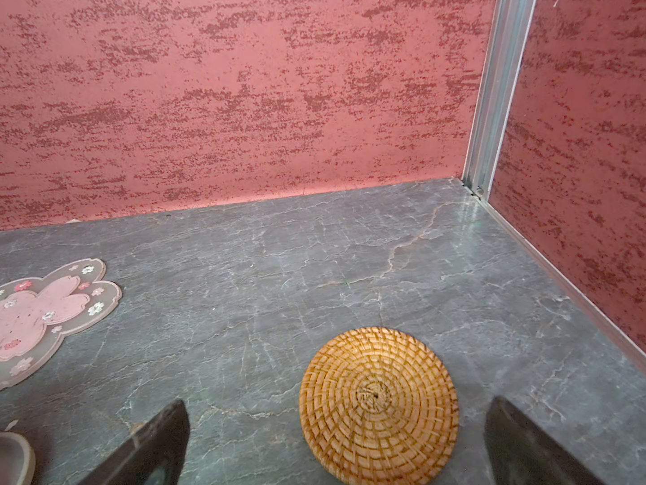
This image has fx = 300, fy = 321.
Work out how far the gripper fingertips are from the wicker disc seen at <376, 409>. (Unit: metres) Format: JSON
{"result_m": 0.121}
